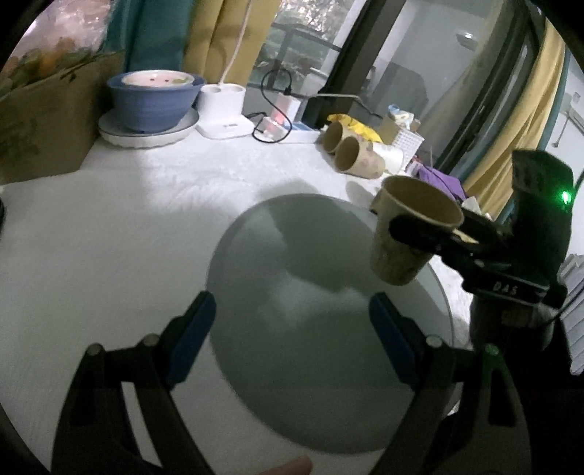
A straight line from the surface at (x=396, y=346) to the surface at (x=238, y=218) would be 19.2 cm long.
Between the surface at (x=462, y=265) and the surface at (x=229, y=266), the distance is 17.7 cm.
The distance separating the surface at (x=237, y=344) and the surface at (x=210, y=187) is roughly 17.9 cm.
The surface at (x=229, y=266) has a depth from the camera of 18.7 cm.
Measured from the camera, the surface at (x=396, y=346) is 7.8 cm away.
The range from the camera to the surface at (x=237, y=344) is 14.6 cm.
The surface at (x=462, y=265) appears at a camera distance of 10.7 cm.
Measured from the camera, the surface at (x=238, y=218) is 22.9 cm away.
